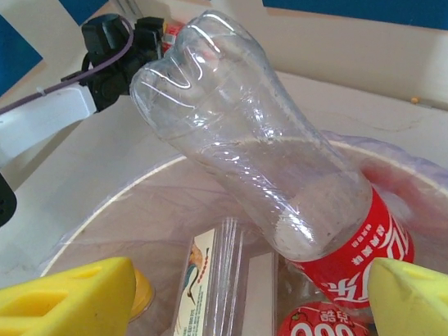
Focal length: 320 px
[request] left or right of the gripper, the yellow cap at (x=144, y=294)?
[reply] Left, judging by the image.
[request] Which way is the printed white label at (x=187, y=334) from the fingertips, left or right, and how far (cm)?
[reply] About 3.8 cm to the left.
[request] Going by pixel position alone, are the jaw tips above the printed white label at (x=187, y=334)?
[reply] Yes.
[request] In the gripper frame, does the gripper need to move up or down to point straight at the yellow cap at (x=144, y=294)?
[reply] It's down in the gripper's frame.
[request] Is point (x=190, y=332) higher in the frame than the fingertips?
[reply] No.
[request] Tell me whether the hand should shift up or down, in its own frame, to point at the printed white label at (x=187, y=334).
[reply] Move down.
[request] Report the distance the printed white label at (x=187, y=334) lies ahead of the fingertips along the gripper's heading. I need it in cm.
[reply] Around 5.5 cm to go.
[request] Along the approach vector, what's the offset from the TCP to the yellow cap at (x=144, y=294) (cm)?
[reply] Still 7.7 cm.
